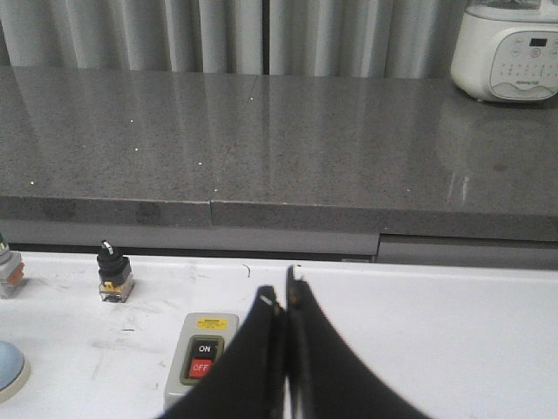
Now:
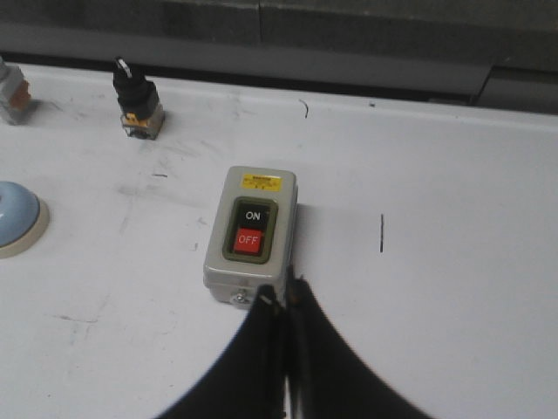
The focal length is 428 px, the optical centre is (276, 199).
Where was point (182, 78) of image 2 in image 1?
[150, 254]
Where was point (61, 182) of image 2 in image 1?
[43, 342]
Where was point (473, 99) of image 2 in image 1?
[374, 258]
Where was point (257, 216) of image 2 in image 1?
[208, 349]
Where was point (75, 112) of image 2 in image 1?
[59, 285]
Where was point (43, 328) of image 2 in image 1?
out of view
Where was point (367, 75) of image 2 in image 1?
[293, 244]
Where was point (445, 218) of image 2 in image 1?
[359, 347]
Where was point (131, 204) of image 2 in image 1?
[102, 355]
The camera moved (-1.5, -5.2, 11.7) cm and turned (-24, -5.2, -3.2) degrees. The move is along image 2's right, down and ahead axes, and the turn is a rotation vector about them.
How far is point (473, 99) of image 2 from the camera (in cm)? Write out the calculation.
In image 1: (374, 258)
Lens distortion: small
With the camera's turn undone = (374, 258) rotated by (24, 5.2, 3.2) degrees = (421, 81)
Disparity in x = 421 - 473 = -52 px
Pixels from centre = 421 - 276 = 145 px
Depth = (focal length * move right - pixels from centre * move ahead) / disparity = (428 * (-1.5) - 145 * 11.7) / (-52) = (-642 - 1696.5) / (-52) = -2338.5 / (-52) = 45.0 cm
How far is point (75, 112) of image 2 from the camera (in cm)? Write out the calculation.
In image 1: (59, 285)
Lens distortion: small
With the camera's turn undone = (59, 285) rotated by (24, 5.2, 3.2) degrees = (105, 92)
Disparity in x = 105 - 75 = 30 px
Pixels from centre = 105 - 276 = -171 px
Depth = (focal length * move right - pixels from centre * move ahead) / disparity = (428 * (-1.5) - (-171) * 11.7) / 30 = (-642 - (-2000.7)) / 30 = 1358.7 / 30 = 45.3 cm
